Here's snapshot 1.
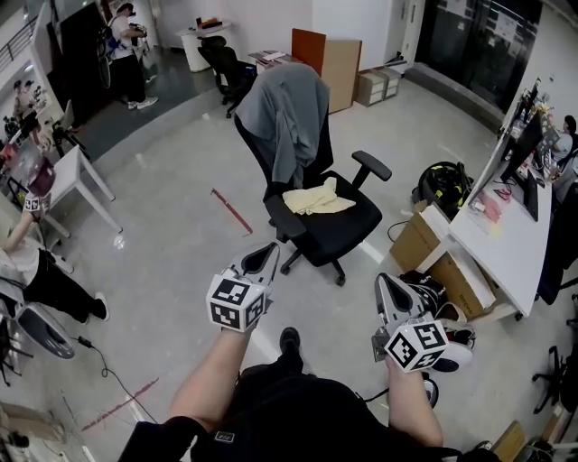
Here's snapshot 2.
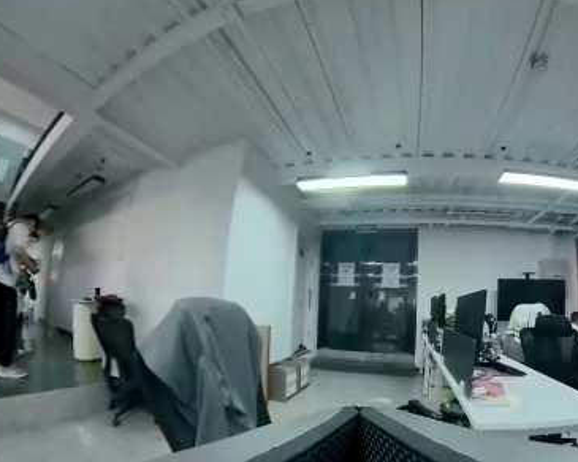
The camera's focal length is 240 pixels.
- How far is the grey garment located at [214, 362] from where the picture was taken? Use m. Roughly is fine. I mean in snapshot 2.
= 0.7
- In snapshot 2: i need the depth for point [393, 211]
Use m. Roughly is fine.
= 4.0
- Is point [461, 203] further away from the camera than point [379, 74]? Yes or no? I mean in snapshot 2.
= Yes.
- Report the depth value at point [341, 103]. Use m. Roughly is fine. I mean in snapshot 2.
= 2.1
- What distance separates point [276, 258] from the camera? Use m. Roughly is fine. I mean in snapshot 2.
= 3.2
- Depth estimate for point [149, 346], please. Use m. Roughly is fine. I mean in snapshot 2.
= 0.6
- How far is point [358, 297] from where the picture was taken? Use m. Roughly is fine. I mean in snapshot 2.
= 4.2
